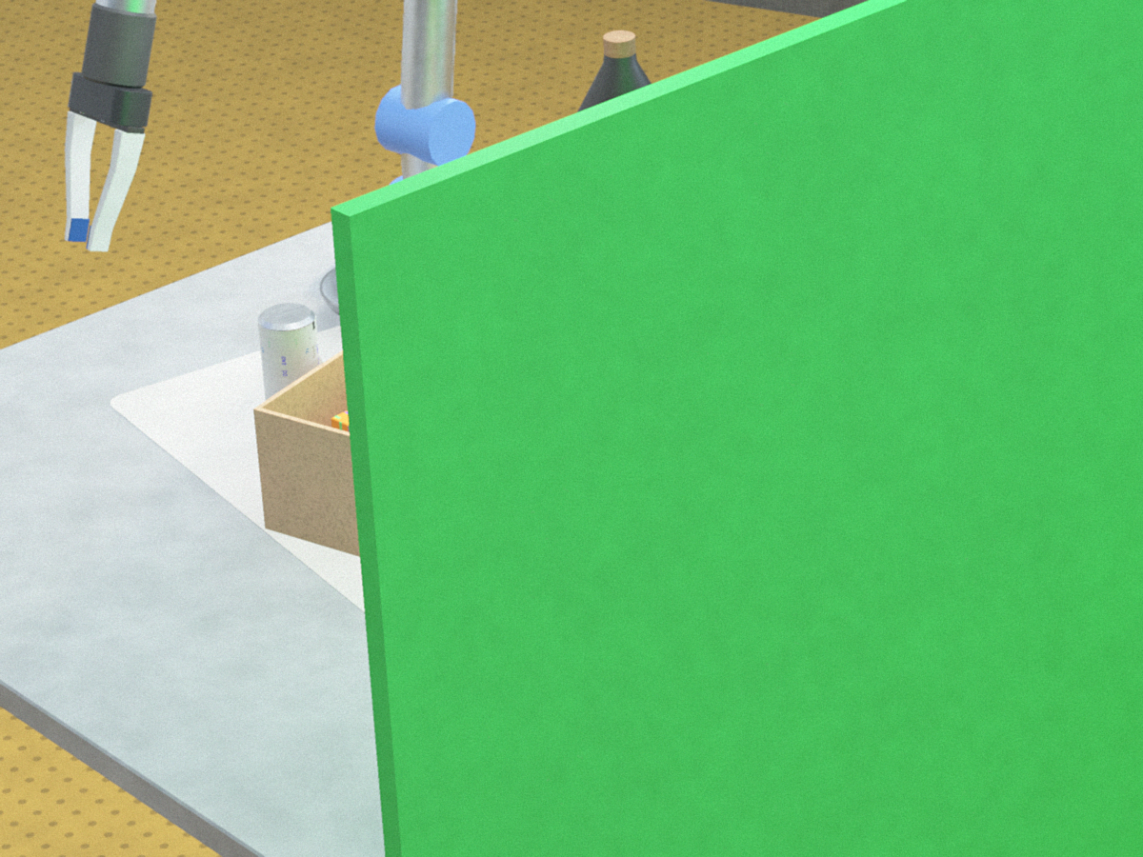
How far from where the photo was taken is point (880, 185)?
2572 mm

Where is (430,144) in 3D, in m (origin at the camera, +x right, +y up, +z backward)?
(-0.146, 0.293, -3.584)

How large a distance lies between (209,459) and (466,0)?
326.1cm

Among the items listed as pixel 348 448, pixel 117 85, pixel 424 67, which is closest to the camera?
pixel 348 448

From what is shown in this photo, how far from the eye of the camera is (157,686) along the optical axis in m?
2.864

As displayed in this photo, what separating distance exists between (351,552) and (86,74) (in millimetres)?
556

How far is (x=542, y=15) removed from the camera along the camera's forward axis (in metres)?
6.279

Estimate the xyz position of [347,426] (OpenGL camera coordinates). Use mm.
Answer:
(-197, 2, -3057)

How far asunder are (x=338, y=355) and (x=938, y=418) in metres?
0.645

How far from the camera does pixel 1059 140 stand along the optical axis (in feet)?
8.856

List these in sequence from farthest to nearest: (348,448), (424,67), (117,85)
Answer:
(424,67) → (117,85) → (348,448)

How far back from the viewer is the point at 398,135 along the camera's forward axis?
3608 millimetres

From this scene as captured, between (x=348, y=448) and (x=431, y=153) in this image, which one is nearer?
(x=348, y=448)

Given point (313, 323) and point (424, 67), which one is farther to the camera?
point (424, 67)

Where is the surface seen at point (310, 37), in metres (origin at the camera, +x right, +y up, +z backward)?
(-0.469, 0.701, -6.234)

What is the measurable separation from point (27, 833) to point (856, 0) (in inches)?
106.77

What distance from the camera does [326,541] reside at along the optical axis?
120.16 inches

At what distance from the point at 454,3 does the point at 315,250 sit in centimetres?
29.4

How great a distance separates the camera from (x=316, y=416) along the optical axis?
10.202 ft

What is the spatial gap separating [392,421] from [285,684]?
1.957ft

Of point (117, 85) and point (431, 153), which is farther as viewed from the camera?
point (431, 153)

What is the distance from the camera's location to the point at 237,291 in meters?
3.533

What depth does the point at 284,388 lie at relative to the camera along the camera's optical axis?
3065 millimetres
